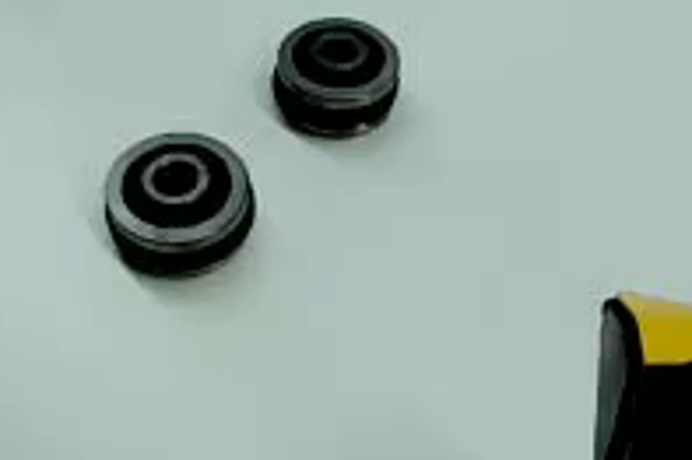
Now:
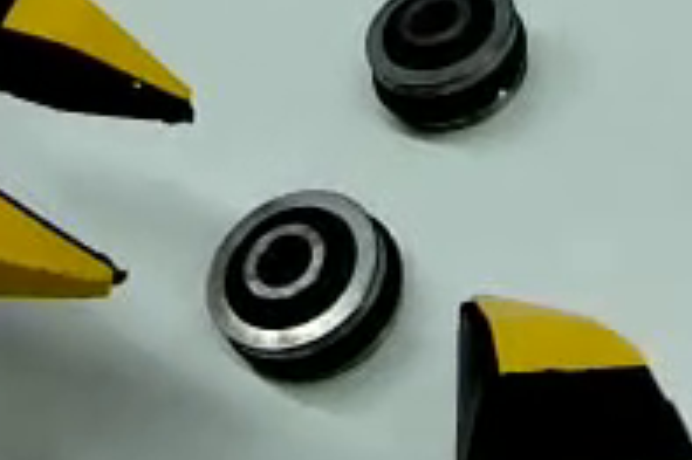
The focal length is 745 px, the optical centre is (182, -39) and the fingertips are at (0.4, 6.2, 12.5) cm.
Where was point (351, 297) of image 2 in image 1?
[214, 224]
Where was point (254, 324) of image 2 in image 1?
[136, 214]
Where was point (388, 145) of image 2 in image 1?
[267, 127]
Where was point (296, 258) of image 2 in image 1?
[185, 180]
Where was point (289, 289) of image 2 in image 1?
[172, 200]
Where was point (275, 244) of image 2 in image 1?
[173, 164]
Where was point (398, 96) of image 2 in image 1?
[289, 94]
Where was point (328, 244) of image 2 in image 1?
[212, 179]
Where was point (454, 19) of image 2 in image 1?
[353, 57]
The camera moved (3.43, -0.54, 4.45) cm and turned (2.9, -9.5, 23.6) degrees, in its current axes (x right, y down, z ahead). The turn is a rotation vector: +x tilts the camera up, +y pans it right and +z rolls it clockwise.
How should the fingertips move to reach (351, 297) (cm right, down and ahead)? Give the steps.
Match in image 1: (214, 224)
Lens distortion: noticeable, but triangulation still works here
With the camera's turn undone = (214, 224) rotated by (-2.9, 9.5, -23.6) degrees = (455, 213)
Parallax in x = 455 − 351 = 104 px
Pixels from centre = 455 − 182 = 273 px
Depth = (focal length × move right − pixels from centre × move ahead) ÷ parallax = (745 × 3.43 − 273 × 4.45) ÷ 104 = (2555.35 − 1214.85) ÷ 104 = 1340.5 ÷ 104 = 12.9 cm
Right of the camera ≈ 3.2 cm
Down from the camera ≈ 6.4 cm
Offset = (right, down, depth) − fingertips = (3.2, 6.4, 12.9) − (0.4, 6.2, 12.5) = (2.8, 0.2, 0.4) cm
Would closing now pinch that exact spot? maybe
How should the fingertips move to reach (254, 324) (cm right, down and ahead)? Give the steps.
Match in image 1: (136, 214)
Lens distortion: noticeable, but triangulation still works here
With the camera's turn undone = (136, 214) rotated by (-2.9, 9.5, -23.6) degrees = (374, 232)
Parallax in x = 374 − 254 = 120 px
Pixels from centre = 374 − 182 = 192 px
Depth = (focal length × move right − pixels from centre × move ahead) ÷ parallax = (745 × 3.43 − 192 × 4.45) ÷ 120 = (2555.35 − 854.4) ÷ 120 = 1700.95 ÷ 120 = 14.2 cm
Right of the camera ≈ 1.5 cm
Down from the camera ≈ 7.6 cm
Offset = (right, down, depth) − fingertips = (1.5, 7.6, 14.2) − (0.4, 6.2, 12.5) = (1.1, 1.4, 1.7) cm
Would closing now pinch that exact spot? no
